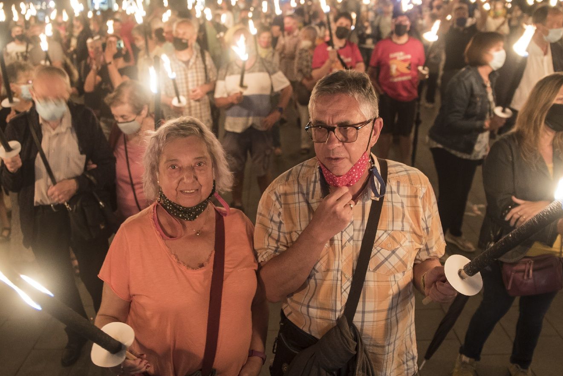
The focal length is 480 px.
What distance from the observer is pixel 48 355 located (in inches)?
157

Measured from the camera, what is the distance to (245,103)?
5.62 m

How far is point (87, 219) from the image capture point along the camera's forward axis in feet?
11.9

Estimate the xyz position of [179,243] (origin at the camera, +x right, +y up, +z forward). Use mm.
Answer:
(-461, -249, 2161)

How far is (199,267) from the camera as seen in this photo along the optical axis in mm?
2123

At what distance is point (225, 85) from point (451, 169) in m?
2.68

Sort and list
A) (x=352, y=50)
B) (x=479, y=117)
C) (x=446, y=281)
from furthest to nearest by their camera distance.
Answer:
1. (x=352, y=50)
2. (x=479, y=117)
3. (x=446, y=281)

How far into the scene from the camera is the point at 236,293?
2135mm

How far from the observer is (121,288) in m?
2.11

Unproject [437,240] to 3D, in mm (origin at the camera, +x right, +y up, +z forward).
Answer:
(721, -242, 2257)

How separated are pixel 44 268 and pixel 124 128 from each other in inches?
49.7

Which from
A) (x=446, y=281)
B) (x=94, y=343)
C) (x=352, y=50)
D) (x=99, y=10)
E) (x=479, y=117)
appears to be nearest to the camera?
(x=94, y=343)

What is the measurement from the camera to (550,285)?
314 centimetres

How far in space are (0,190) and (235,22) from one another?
1240 centimetres

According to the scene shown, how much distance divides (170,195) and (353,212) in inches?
32.3

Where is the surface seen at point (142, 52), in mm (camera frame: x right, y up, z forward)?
(-2265, 2209, 7765)

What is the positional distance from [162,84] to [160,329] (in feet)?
13.8

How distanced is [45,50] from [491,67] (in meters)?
6.65

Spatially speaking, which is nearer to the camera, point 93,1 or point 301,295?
point 301,295

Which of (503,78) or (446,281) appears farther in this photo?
(503,78)

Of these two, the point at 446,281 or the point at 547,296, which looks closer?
the point at 446,281

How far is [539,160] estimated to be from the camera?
3045mm

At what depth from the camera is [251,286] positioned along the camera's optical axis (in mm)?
2176
